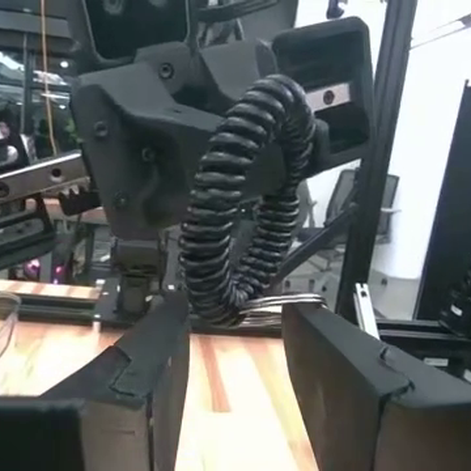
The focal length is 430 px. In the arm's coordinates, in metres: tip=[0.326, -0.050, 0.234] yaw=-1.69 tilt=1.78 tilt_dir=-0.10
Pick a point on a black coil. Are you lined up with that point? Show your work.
Black coil: pixel (271, 117)
Where the gripper would land if lowered vertically: (239, 313)
Offset right in the picture ≈ 0.004 m
Offset up in the picture ≈ 0.002 m
Picture right, in the arm's axes = (cos(yaw), sin(yaw)) = (cos(-1.69), sin(-1.69)) = (-0.119, -0.993)
Picture up, in the arm's axes = (-sin(yaw), cos(yaw)) = (0.993, -0.119)
Move = offset right × picture right + offset up × picture up = 0.004 × (-0.119, -0.993) + 0.002 × (0.993, -0.119) = (0.002, -0.004) m
New position = tip + move = (0.326, -0.050) + (0.002, -0.004) = (0.328, -0.054) m
Length of the move = √(0.002² + (-0.004)²) = 0.004 m
Lined up (within 0.02 m)? 0.004 < 0.02, so yes
